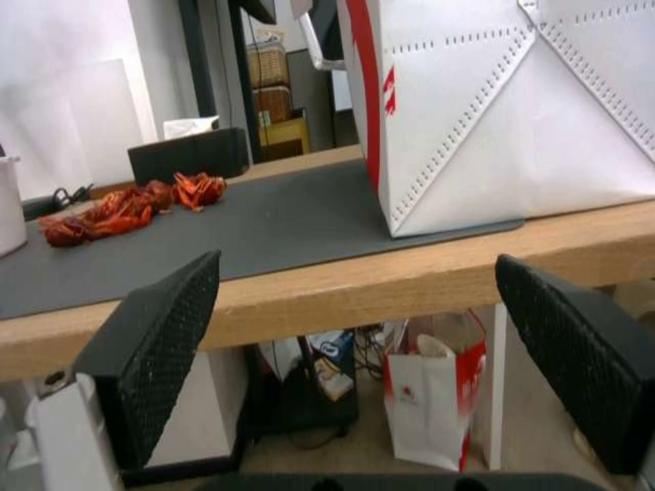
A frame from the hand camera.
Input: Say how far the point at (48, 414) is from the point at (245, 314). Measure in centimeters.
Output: 15.0 centimeters
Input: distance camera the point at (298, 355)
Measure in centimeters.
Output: 130.7 centimeters
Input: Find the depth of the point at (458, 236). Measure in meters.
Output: 0.233 meters
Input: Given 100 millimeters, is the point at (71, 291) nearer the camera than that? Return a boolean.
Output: false
